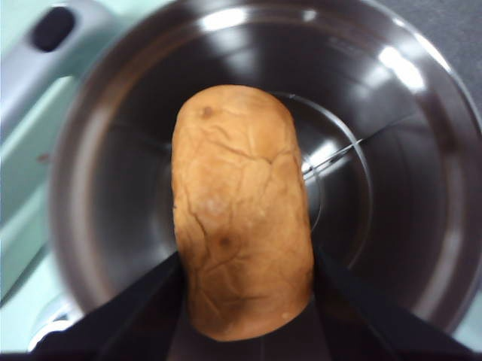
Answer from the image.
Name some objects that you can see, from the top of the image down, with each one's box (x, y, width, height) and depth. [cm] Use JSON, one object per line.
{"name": "stainless steel bowl", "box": [50, 0, 432, 360], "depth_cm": 15.4}
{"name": "gray plastic handle", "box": [0, 0, 120, 140], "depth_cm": 14.0}

